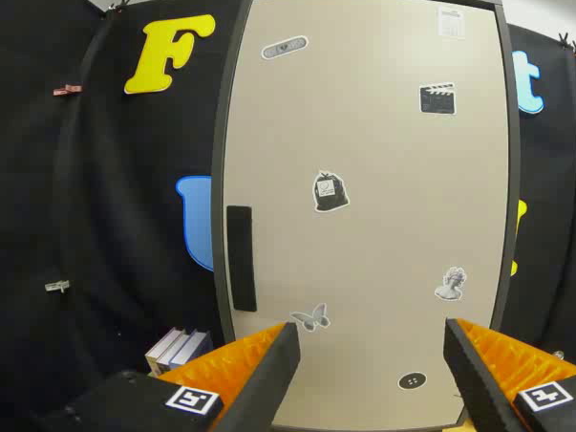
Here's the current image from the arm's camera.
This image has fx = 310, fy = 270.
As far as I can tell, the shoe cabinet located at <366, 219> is 0.36 metres from the camera.
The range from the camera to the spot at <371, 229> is 0.36 metres.
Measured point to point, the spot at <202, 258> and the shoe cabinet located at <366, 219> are 0.57 metres apart.
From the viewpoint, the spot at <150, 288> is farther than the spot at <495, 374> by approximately 0.78 metres.
